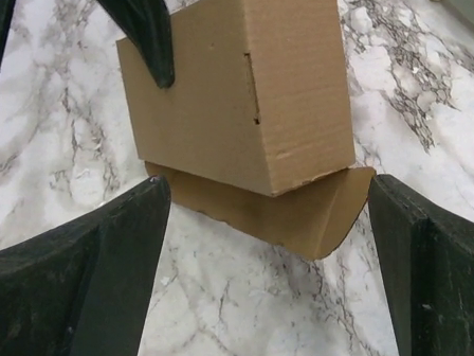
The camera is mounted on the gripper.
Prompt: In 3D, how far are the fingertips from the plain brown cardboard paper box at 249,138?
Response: 3.7 cm

